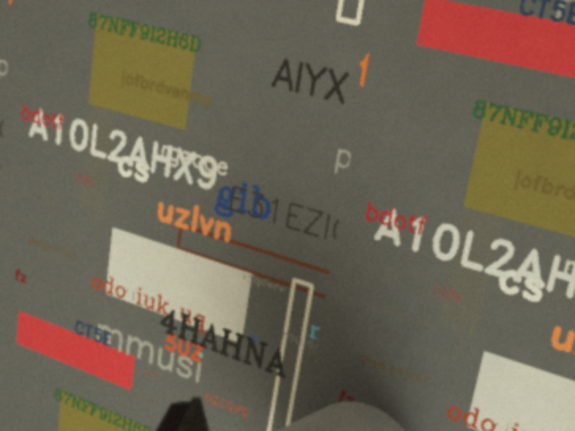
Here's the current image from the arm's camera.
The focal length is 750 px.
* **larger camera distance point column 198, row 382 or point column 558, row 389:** Point column 198, row 382
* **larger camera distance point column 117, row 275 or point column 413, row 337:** Point column 117, row 275
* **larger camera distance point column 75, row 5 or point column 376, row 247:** Point column 75, row 5
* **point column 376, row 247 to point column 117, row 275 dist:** 0.122 m
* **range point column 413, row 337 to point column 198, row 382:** 0.101 m
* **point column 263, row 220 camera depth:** 0.297 m
